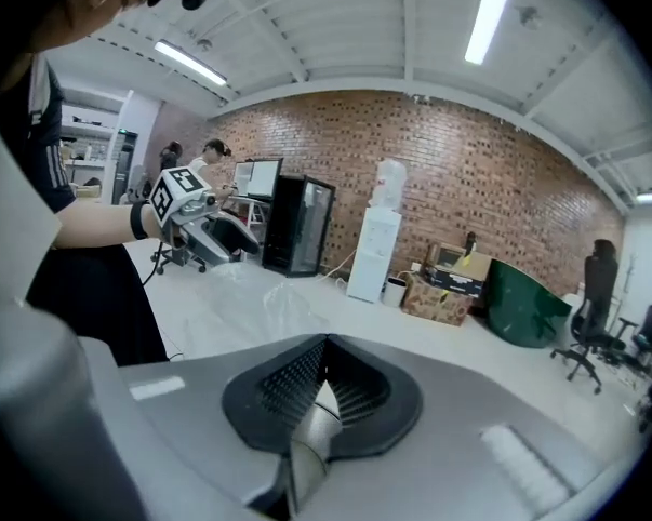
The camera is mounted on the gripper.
i need the depth for the spot at 221,238
A rough figure will do.
Looks like 0.3 m.
Find the distance between the spot at 359,121 and the camera. A rough figure will do.
It's roughly 1.5 m from the lens.
Who's farther from the camera here, the spot at 258,194 or the spot at 238,130?
The spot at 238,130.
How far away from the viewer does the spot at 401,120 sit? A rough figure will do.
Depth: 1.4 m.
Can you tell how far the spot at 198,272 is from the camera? A rough figure will do.
The spot at 198,272 sits about 1.3 m away.
